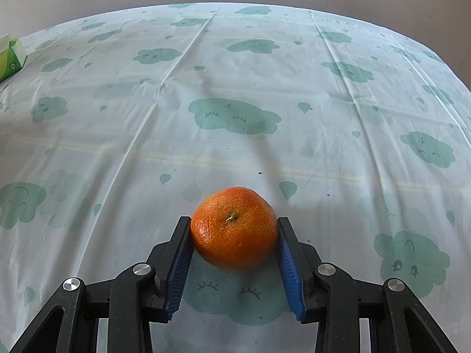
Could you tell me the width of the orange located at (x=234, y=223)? 3.8 centimeters
